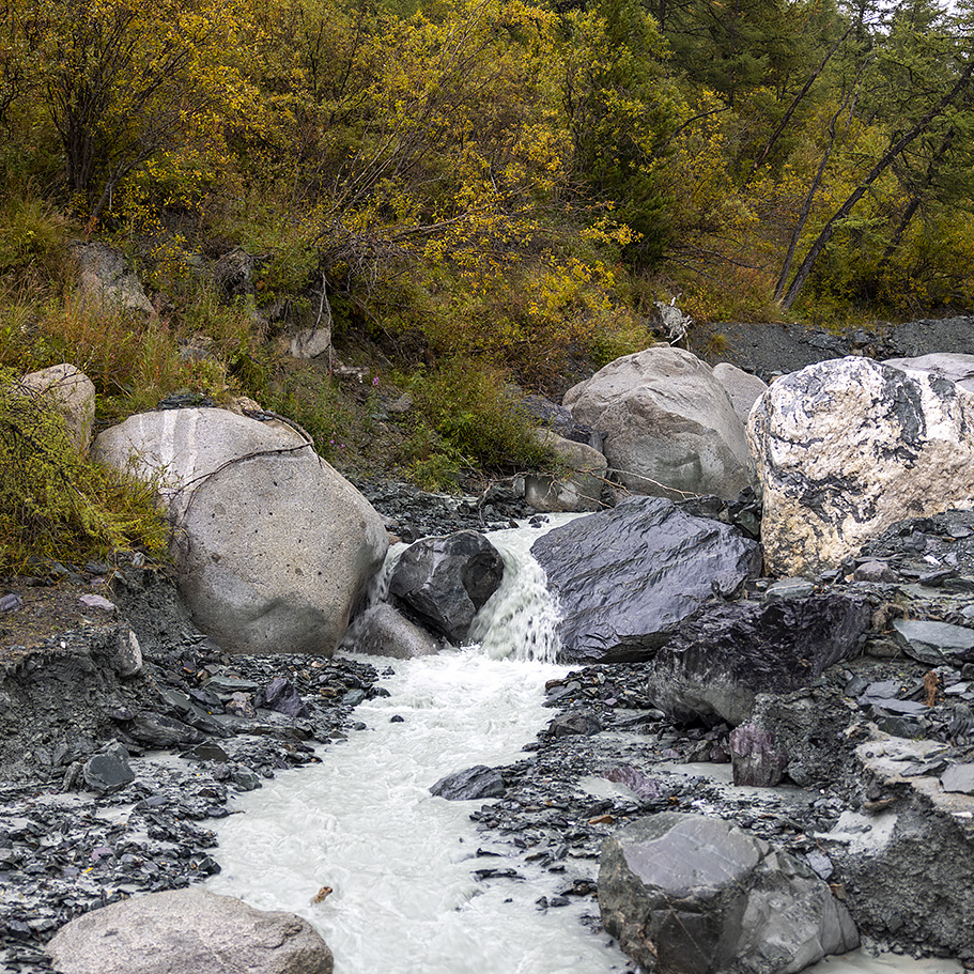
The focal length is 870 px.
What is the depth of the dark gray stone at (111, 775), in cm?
458.2
